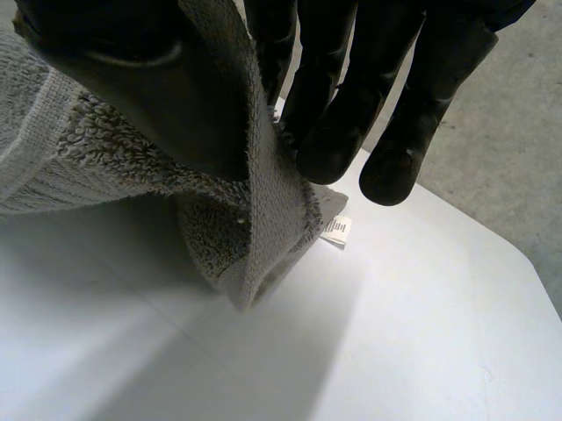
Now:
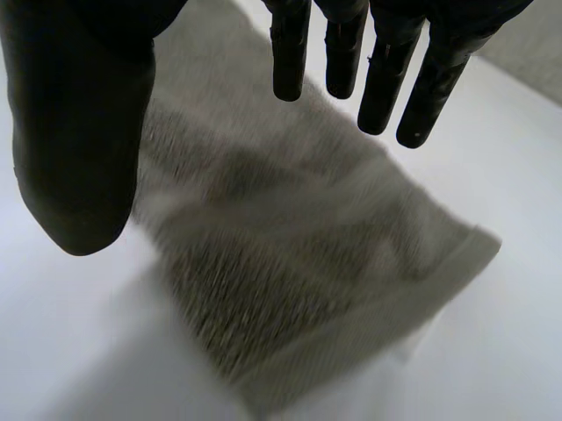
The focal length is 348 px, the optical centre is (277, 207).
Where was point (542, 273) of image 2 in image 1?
[422, 372]
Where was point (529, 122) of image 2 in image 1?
[412, 209]
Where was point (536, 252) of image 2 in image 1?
[415, 346]
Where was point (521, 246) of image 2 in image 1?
[398, 340]
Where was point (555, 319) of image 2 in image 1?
out of view
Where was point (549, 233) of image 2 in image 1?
[429, 322]
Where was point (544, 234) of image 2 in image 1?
[425, 324]
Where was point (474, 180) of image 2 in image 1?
[349, 264]
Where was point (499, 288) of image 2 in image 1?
[369, 399]
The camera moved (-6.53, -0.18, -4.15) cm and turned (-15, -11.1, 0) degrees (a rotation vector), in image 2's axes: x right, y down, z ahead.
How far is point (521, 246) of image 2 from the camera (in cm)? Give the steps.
Same point in image 1: (398, 340)
Lens distortion: small
With the camera's turn undone = (398, 340) rotated by (15, 11.1, 0) degrees = (469, 250)
Disparity in x = 469 - 521 = -52 px
Pixels from centre = 469 - 277 = 192 px
Depth = (focal length * move right - pixels from centre * move ahead) / disparity = (348 * (-6.53) - 192 * (-4.15)) / (-52) = (-2272.44 - (-796.8)) / (-52) = -1475.64 / (-52) = 28.4 cm
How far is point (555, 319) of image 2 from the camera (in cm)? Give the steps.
Same point in image 1: out of view, so can't triangulate
Depth: about 23.6 cm
